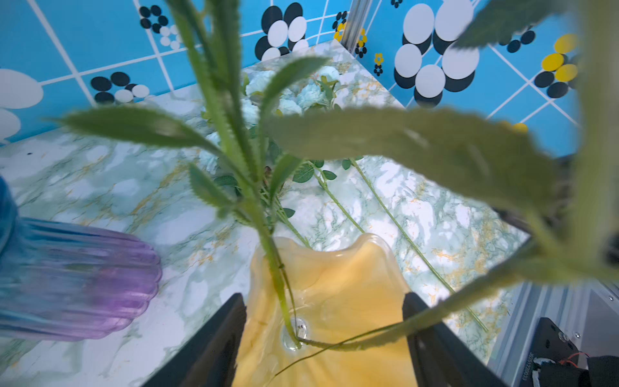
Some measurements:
Who's closer to the camera, the point at (129, 364) or the point at (69, 97)? Answer in a sentence. Pretty sure it's the point at (129, 364).
Let me know the depth of the point at (349, 172). Tell me briefly. Somewhere near 17.7 inches.
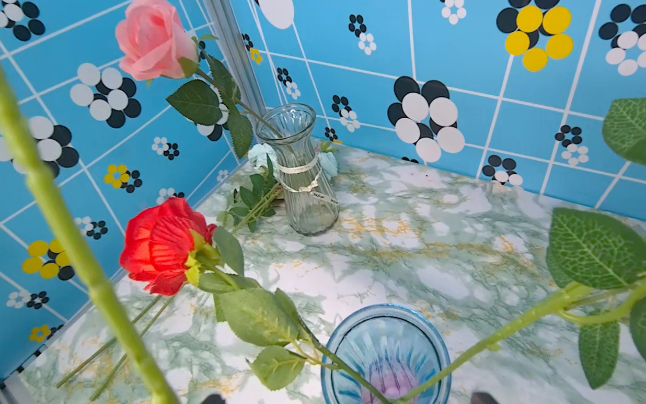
Who's closer to the camera, the point at (409, 170) or the point at (131, 392)? Answer in a sentence. Pretty sure it's the point at (131, 392).
Let me know the depth of the point at (318, 45). Tell me briefly. Somewhere near 28.5 inches.
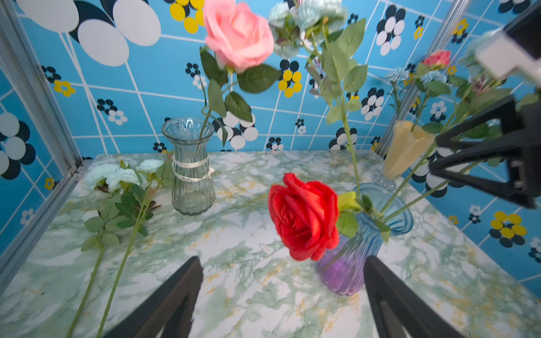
Who's closer to the camera, the point at (231, 254) or the point at (215, 49)? Answer in a sentence. Pretty sure it's the point at (215, 49).
Let me know the depth of the point at (231, 194). Tell me briefly. Somewhere near 22.5 inches.
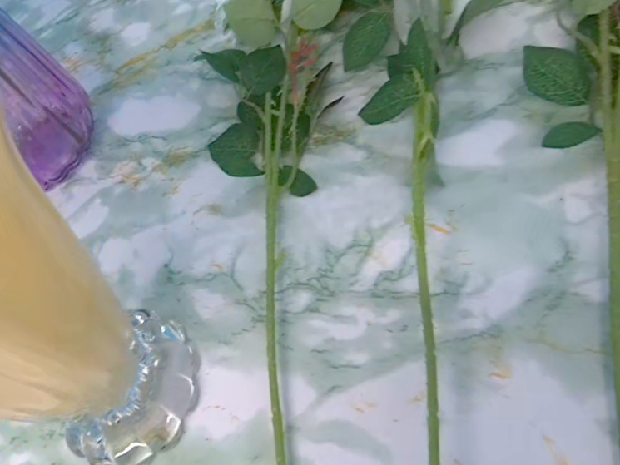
Who's closer to the camera, the point at (5, 7) or the point at (69, 330)? Answer in a sentence. Pretty sure it's the point at (69, 330).
Let me know the depth of the point at (224, 215). Tell me briefly. Somewhere near 14.5 inches.
